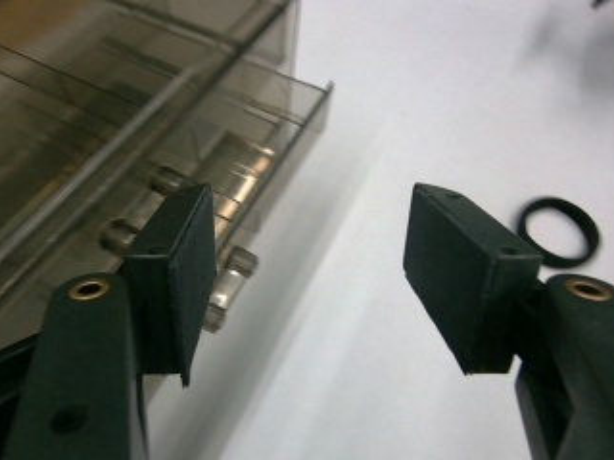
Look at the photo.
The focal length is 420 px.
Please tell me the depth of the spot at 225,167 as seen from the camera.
Roughly 7.5 in.
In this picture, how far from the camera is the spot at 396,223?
Roughly 9.7 in.
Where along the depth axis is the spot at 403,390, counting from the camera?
Roughly 7.7 in.
